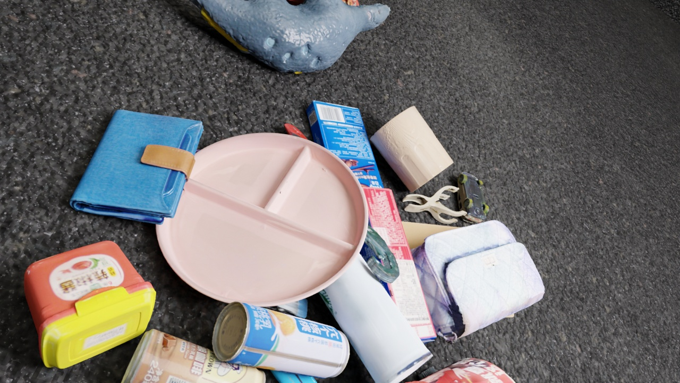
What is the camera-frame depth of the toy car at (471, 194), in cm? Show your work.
Edges: (465, 172), (477, 223)
Physical size across the view ≈ 8.6 cm
Size in the image = √((477 − 465)² + (223 − 172)²) = 52 px
Focal length ≈ 490 px
Distance = focal length × physical size / size in the image = 490 × 8.6 / 52 = 81.0 cm
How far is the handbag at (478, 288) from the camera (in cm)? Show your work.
Edges: (425, 299), (530, 255)
Physical size across the view ≈ 15.7 cm
Size in the image = √((530 − 425)² + (299 − 255)²) = 114 px
Distance = focal length × physical size / size in the image = 490 × 15.7 / 114 = 67.5 cm
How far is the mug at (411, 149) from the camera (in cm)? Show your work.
Edges: (390, 119), (432, 178)
Physical size across the view ≈ 11.2 cm
Size in the image = √((432 − 390)² + (178 − 119)²) = 72 px
Distance = focal length × physical size / size in the image = 490 × 11.2 / 72 = 76.2 cm
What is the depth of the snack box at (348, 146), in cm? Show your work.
Edges: (312, 101), (382, 187)
Physical size across the view ≈ 16.3 cm
Size in the image = √((382 − 312)² + (187 − 101)²) = 111 px
Distance = focal length × physical size / size in the image = 490 × 16.3 / 111 = 72.0 cm
